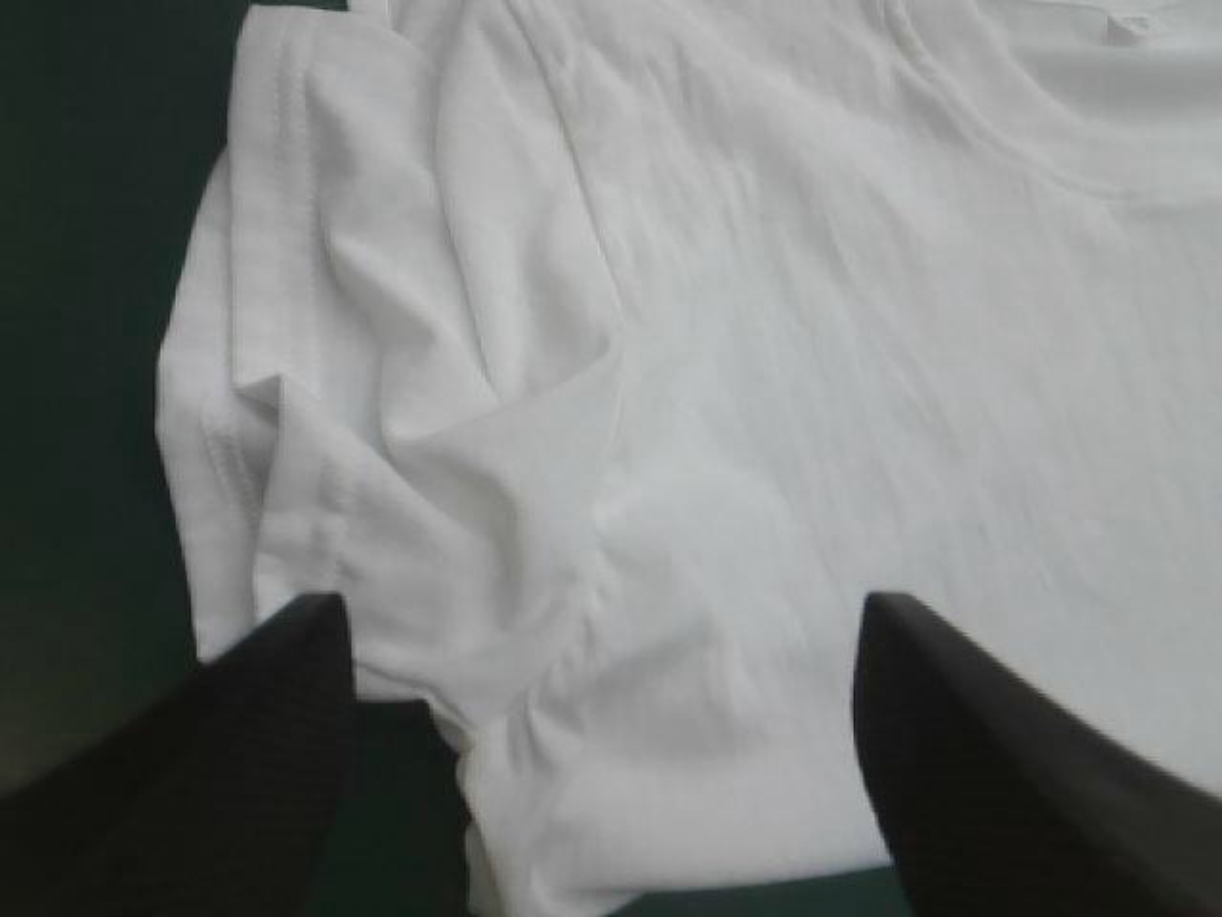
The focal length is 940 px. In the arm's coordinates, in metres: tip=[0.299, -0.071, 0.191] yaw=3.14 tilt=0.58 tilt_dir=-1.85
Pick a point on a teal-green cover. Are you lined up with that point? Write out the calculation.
Teal-green cover: pixel (96, 287)
Where the gripper would land: (536, 634)
Offset right in the picture ≈ -0.102 m
Offset up in the picture ≈ 0.084 m
Picture right, in the arm's axes = (cos(yaw), sin(yaw)) = (cos(3.14), sin(3.14)) = (-1.000, 0.002)
Picture up, in the arm's axes = (-sin(yaw), cos(yaw)) = (-0.002, -1.000)
Move = offset right · picture right + offset up · picture up = -0.102 · (-1.000, 0.002) + 0.084 · (-0.002, -1.000) = (0.102, -0.084) m
New position = tip + move = (0.299, -0.071) + (0.102, -0.084) = (0.401, -0.155) m
Length of the move = √(0.102² + (-0.084)²) = 0.132 m
Lined up (within 0.02 m)? 0.132 ≥ 0.02, so no
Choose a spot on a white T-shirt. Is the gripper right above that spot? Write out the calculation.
White T-shirt: pixel (821, 325)
Where the gripper would land: (536, 634)
Offset right in the picture ≈ 0.079 m
Offset up in the picture ≈ 0.078 m
Picture right, in the arm's axes = (cos(yaw), sin(yaw)) = (cos(3.14), sin(3.14)) = (-1.000, 0.002)
Picture up, in the arm's axes = (-sin(yaw), cos(yaw)) = (-0.002, -1.000)
Move = offset right · picture right + offset up · picture up = 0.079 · (-1.000, 0.002) + 0.078 · (-0.002, -1.000) = (-0.079, -0.078) m
New position = tip + move = (0.299, -0.071) + (-0.079, -0.078) = (0.220, -0.149) m
Length of the move = √((-0.079)² + (-0.078)²) = 0.111 m
Lined up (within 0.02 m)? 0.111 ≥ 0.02, so no
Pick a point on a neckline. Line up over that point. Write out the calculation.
Neckline: pixel (1032, 115)
Where the gripper would land: (536, 634)
Offset right in the picture ≈ 0.147 m
Offset up in the picture ≈ 0.142 m
Picture right, in the arm's axes = (cos(yaw), sin(yaw)) = (cos(3.14), sin(3.14)) = (-1.000, 0.002)
Picture up, in the arm's axes = (-sin(yaw), cos(yaw)) = (-0.002, -1.000)
Move = offset right · picture right + offset up · picture up = 0.147 · (-1.000, 0.002) + 0.142 · (-0.002, -1.000) = (-0.147, -0.142) m
New position = tip + move = (0.299, -0.071) + (-0.147, -0.142) = (0.152, -0.213) m
Length of the move = √((-0.147)² + (-0.142)²) = 0.204 m
Lined up to begin with (within 0.02 m)? 0.204 ≥ 0.02, so no
